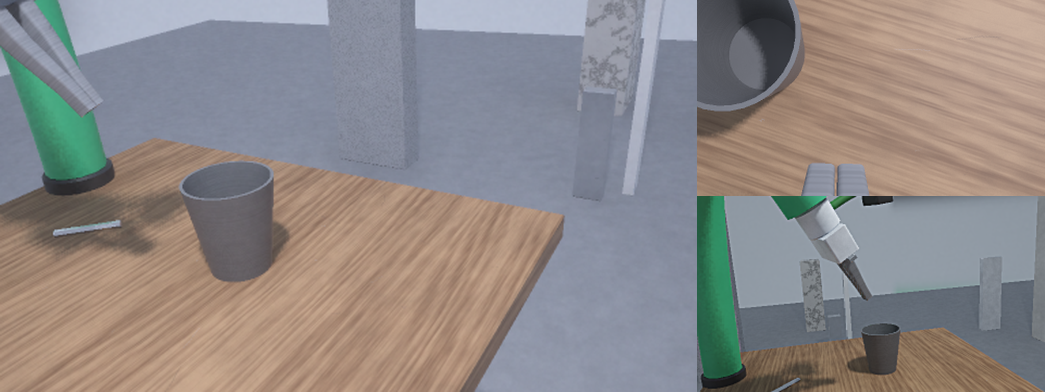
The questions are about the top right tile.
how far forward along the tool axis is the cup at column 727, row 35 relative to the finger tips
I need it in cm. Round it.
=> ~19 cm
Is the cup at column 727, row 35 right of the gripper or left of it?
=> left
